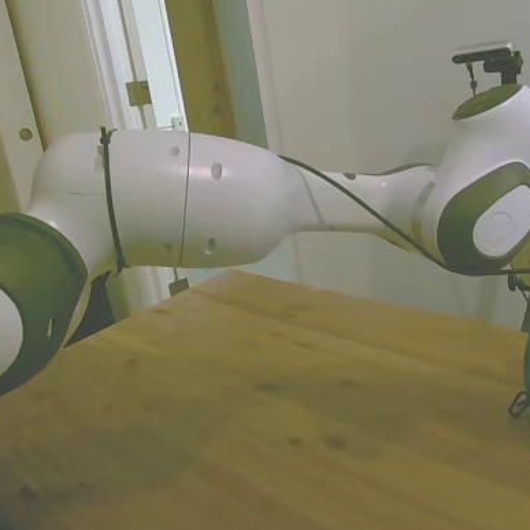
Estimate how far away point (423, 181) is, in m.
0.524
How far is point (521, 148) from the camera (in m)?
0.474
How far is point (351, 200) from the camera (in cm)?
55.3
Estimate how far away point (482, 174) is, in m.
0.468
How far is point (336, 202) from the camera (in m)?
0.545
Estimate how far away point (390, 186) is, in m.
0.568
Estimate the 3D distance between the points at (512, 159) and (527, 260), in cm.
18.8
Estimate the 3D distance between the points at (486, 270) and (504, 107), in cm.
14.3
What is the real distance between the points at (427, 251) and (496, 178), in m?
0.090
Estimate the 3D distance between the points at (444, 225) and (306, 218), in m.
0.135
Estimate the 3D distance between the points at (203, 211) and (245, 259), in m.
0.059
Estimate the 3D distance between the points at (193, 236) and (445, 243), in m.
0.215
